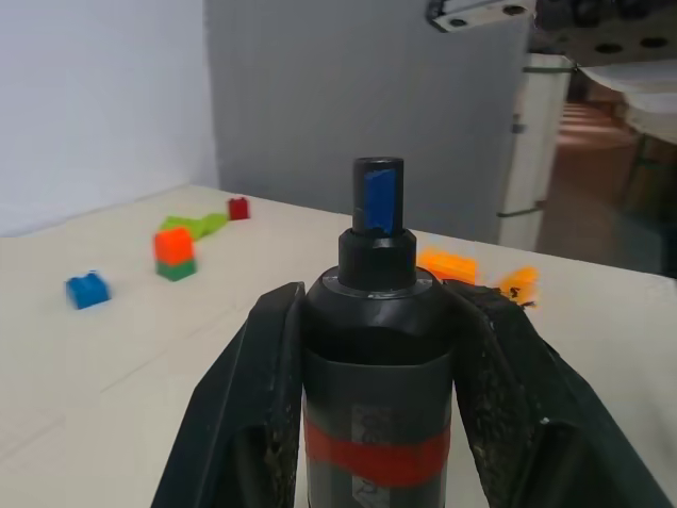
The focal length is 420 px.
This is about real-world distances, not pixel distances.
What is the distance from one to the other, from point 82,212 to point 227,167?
291 mm

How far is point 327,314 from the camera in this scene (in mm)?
82

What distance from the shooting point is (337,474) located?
0.089 metres

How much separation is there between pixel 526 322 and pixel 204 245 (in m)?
0.515

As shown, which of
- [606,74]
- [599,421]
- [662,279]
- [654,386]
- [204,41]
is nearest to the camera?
[599,421]

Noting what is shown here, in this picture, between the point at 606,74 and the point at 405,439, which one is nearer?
the point at 405,439

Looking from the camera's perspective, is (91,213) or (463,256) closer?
(463,256)

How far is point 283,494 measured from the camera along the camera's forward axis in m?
0.065

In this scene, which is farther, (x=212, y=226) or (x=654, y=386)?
(x=212, y=226)

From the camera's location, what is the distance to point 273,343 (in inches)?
2.78

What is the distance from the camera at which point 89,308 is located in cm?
40.4

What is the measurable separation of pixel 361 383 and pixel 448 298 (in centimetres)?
2.4

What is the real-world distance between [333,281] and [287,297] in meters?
0.010

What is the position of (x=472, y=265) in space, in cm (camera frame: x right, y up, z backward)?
(14.3, -1.3, -44.9)

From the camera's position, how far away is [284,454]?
64 mm

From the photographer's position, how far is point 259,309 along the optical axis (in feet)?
0.264

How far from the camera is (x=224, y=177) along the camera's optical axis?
86.9 cm

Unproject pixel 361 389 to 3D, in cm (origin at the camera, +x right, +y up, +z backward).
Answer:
(0.4, -2.6, -8.0)

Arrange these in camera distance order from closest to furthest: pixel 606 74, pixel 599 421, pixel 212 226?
1. pixel 599 421
2. pixel 606 74
3. pixel 212 226

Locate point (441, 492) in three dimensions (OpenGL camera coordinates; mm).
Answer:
(23, -54, -92)

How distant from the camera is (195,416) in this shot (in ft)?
0.203

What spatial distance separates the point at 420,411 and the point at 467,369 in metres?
0.013
